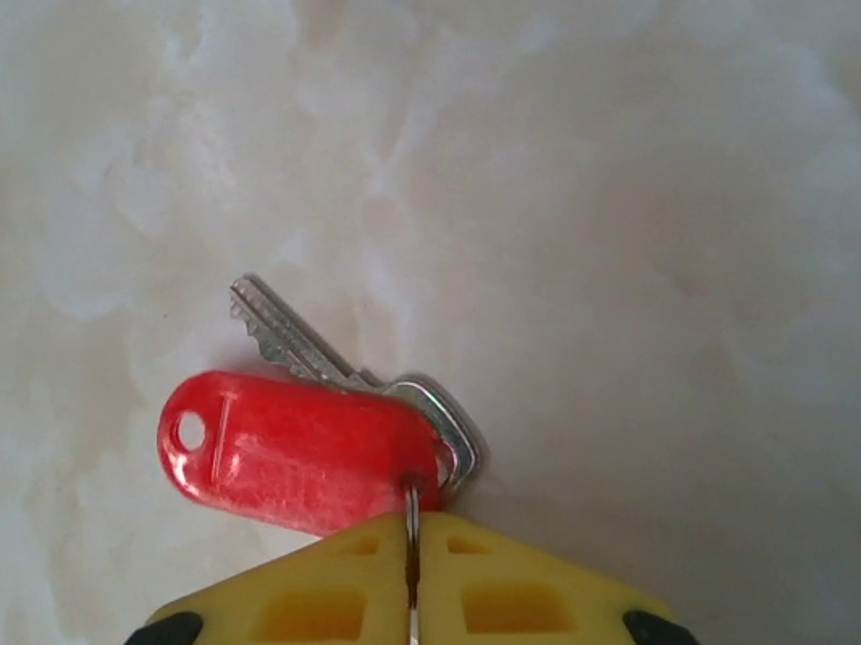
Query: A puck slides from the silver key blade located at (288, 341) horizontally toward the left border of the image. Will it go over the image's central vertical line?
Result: no
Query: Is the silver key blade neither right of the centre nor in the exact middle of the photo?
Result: yes
